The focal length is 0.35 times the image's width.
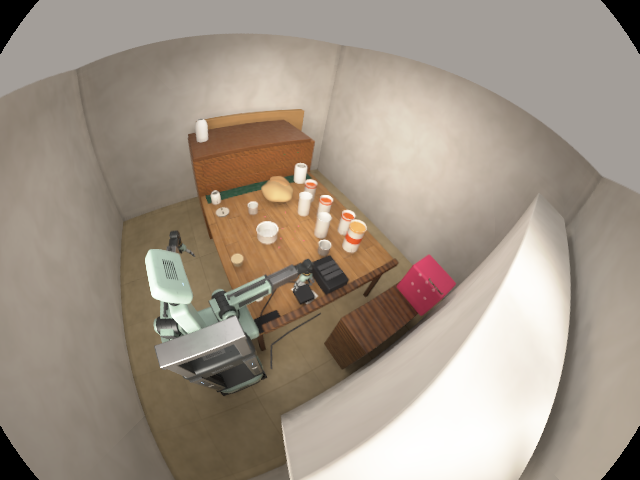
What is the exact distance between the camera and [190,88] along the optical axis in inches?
81.01

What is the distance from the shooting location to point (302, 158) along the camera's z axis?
8.827ft

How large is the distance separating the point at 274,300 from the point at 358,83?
3133 mm

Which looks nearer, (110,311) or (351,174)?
(110,311)

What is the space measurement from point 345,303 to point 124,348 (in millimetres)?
2579

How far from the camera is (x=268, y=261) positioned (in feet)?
6.027

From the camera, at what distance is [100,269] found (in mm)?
1572

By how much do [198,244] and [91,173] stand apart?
72.23 inches

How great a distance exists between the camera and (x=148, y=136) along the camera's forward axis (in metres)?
2.139

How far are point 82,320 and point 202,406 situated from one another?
1.308 metres

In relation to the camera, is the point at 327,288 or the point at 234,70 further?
the point at 234,70

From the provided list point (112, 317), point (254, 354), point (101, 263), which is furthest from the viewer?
point (101, 263)

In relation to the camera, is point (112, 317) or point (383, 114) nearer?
point (112, 317)

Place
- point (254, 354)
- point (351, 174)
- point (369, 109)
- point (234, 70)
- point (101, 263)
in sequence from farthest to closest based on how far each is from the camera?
point (351, 174) → point (369, 109) → point (234, 70) → point (101, 263) → point (254, 354)

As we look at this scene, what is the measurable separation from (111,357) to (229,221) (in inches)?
72.28

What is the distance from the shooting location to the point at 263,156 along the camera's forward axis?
7.704ft

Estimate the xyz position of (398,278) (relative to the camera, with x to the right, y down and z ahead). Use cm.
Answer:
(106.1, 52.0, 285.7)

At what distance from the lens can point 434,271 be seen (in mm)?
1610

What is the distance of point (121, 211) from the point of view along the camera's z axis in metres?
2.520

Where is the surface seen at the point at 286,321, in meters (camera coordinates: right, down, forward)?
(-0.230, 0.560, 1.452)

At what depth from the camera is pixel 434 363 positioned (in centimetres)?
33.3

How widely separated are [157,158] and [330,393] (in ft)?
11.270

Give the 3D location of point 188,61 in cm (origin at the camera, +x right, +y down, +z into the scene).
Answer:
(-161.8, -219.6, 177.2)
